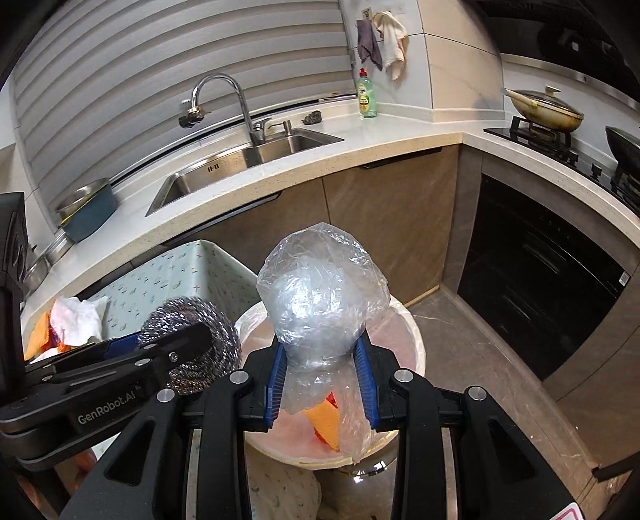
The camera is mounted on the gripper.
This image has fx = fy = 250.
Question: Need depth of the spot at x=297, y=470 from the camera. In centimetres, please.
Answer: 27.9

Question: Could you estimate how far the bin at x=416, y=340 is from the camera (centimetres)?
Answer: 25.1

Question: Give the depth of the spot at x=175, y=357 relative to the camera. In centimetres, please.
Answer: 10.8

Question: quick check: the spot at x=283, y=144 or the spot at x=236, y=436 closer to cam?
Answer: spot at x=236, y=436

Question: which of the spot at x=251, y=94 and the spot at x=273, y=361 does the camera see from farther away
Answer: spot at x=251, y=94

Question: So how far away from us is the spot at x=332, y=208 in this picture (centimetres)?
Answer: 62.2

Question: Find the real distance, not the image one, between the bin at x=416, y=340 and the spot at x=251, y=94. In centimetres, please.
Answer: 109.0

